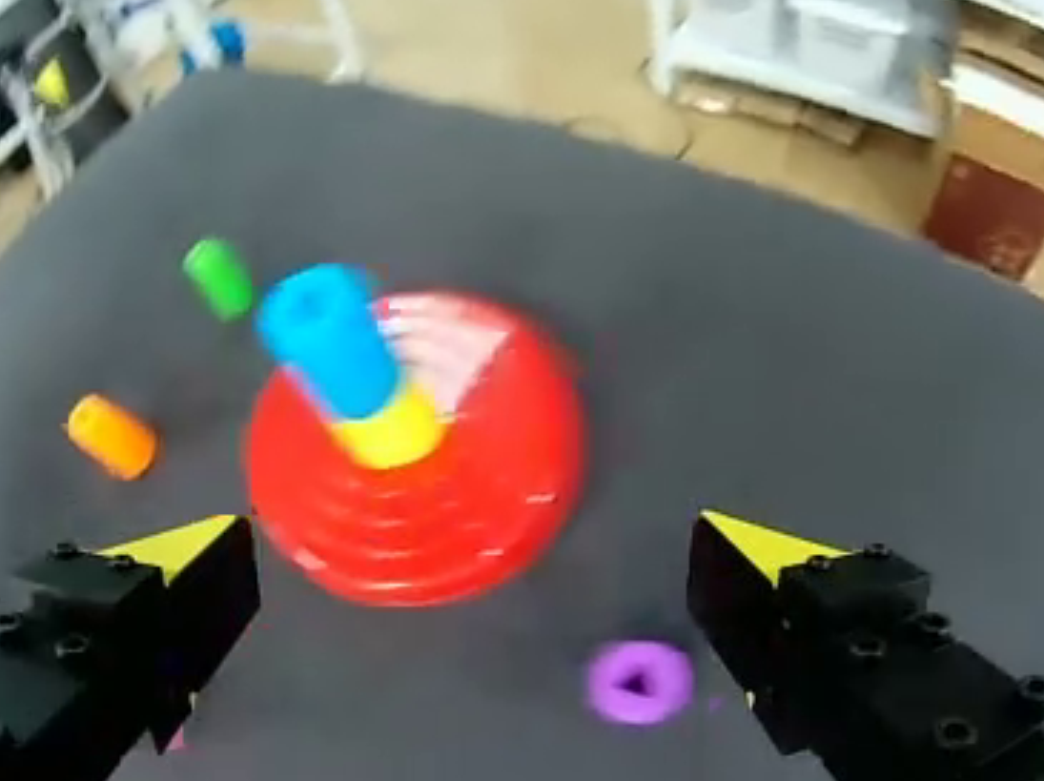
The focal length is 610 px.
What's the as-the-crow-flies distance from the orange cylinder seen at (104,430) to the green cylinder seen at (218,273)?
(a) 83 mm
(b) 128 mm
b
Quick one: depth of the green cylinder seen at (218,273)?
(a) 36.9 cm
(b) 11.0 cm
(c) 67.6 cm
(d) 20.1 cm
a
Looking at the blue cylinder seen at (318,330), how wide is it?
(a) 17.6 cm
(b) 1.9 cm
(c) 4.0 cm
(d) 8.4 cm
c
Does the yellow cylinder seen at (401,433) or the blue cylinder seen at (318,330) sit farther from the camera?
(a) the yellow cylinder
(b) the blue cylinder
a
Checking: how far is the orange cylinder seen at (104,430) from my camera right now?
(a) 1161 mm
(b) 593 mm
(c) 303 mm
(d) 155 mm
c
